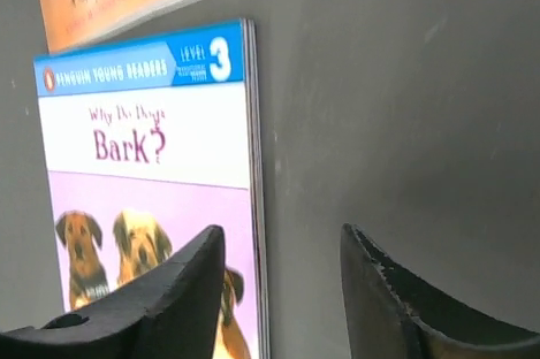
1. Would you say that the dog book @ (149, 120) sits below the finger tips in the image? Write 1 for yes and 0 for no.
0
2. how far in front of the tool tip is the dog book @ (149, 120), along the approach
approximately 7.2 cm
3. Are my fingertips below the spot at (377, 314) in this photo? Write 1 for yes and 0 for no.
0
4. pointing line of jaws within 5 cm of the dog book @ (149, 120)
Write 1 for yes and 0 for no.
0
